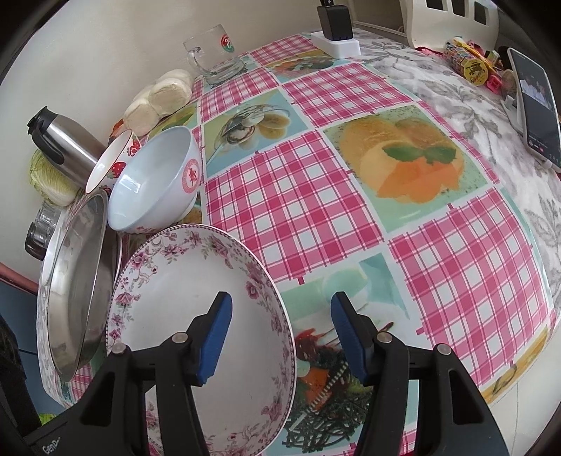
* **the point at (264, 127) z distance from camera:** 21cm
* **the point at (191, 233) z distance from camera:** 15cm
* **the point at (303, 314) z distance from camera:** 13cm
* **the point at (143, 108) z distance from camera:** 28cm
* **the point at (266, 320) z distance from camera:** 12cm
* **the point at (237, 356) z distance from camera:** 12cm
